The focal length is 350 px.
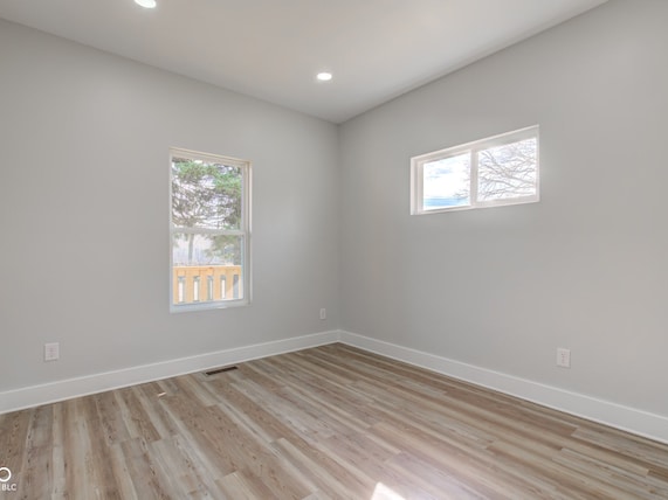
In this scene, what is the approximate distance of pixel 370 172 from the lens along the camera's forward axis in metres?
4.11

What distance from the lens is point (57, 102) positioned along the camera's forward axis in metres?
2.73

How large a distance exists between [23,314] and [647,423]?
429 centimetres

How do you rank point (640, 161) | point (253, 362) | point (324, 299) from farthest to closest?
point (324, 299) → point (253, 362) → point (640, 161)

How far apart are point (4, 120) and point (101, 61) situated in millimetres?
860

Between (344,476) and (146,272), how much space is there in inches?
93.3

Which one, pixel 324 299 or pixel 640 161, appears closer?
pixel 640 161

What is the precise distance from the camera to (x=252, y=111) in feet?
12.4

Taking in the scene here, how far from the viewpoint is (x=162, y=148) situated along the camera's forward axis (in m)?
3.21

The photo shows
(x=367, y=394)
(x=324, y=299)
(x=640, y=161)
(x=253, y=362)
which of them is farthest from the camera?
(x=324, y=299)

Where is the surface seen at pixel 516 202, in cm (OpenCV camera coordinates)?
(147, -38, 280)

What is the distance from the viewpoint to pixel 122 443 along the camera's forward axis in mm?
2109

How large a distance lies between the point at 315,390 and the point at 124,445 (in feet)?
4.52

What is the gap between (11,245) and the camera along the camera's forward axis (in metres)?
2.55

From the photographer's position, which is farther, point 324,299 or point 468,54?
point 324,299

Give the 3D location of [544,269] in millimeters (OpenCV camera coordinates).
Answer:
(1589, 145, 2622)

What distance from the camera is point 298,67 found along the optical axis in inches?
125

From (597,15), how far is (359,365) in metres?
3.39

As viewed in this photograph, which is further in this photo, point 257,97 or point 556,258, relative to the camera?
point 257,97

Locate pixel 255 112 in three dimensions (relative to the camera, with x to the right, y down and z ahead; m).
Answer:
(-0.85, -1.50, 3.81)

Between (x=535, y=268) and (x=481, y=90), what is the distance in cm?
157

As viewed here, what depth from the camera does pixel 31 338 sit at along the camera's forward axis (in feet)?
8.60

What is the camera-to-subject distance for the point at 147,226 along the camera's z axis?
10.3 feet
